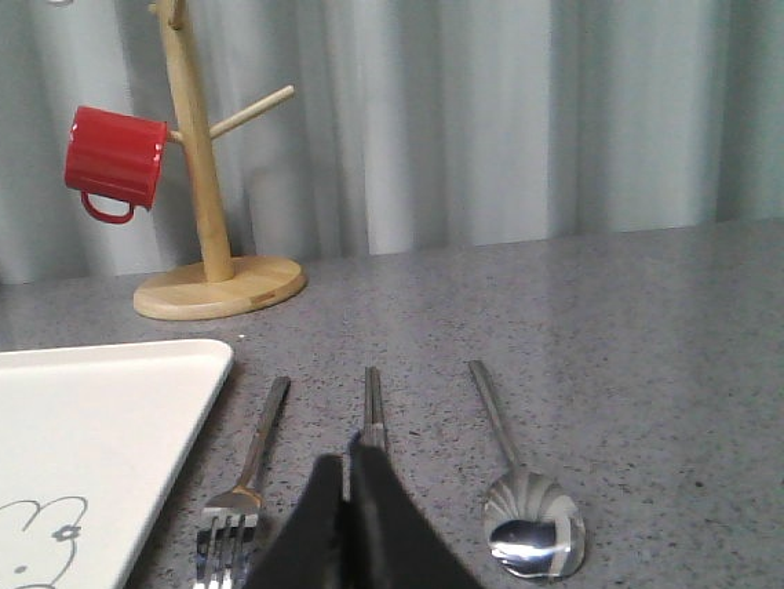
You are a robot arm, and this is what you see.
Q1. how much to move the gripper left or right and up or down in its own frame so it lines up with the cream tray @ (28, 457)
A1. Left: 16.5 cm, then down: 12.2 cm.

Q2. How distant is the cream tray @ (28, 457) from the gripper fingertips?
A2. 29.2 cm.

